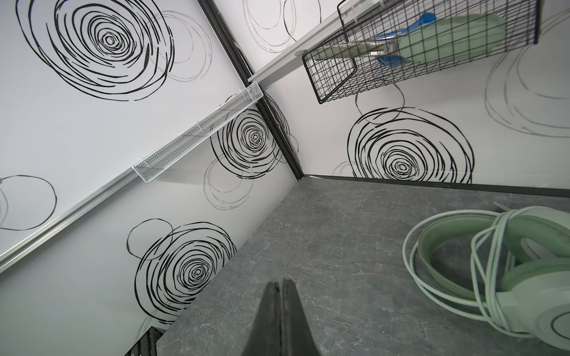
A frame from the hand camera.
My fingers vs the mint-green headphones at x=493, y=278: how far apart, left to right? Roughly is fine. Spell it out.

Right: twenty-seven centimetres

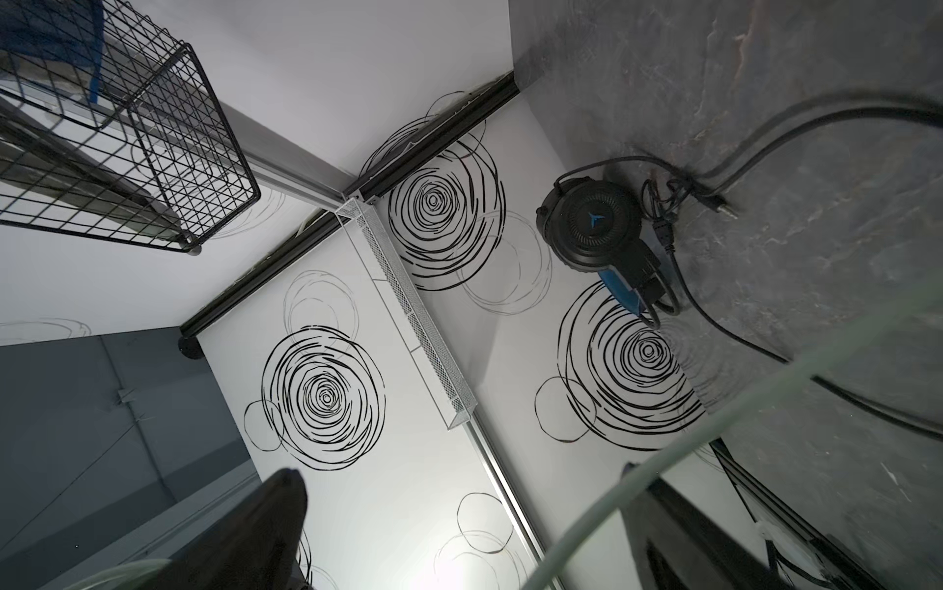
My fingers vs the black headset at x=592, y=225: how far apart, left to right? Roughly is fine. Spell it out.

Right: fifteen centimetres

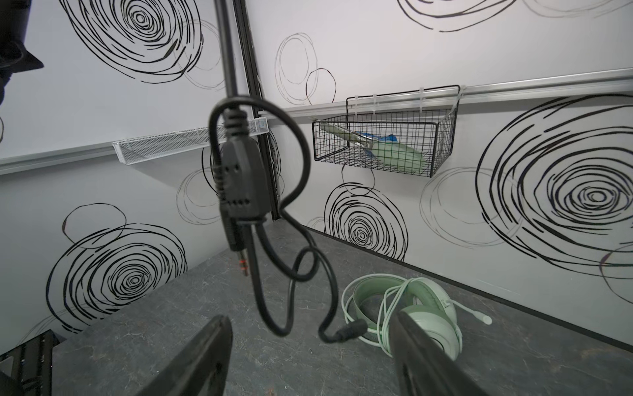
My fingers vs the mint-green headset at x=427, y=309: how far apart, left to right? Roughly is fine. Spell it out.

Right: twenty-one centimetres

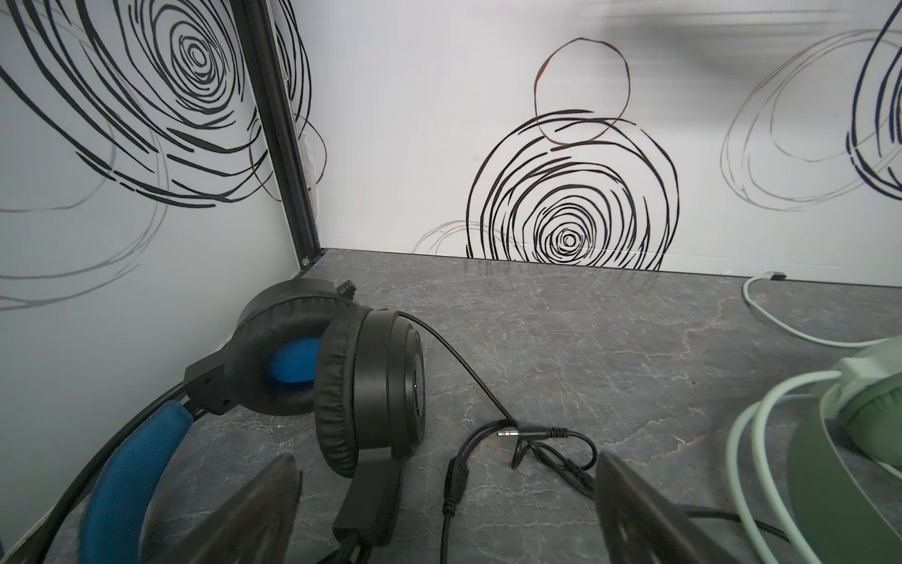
My fingers vs the black headphones at x=342, y=376: how far apart, left to right? Roughly is fine. Spell it out.

Left: six centimetres

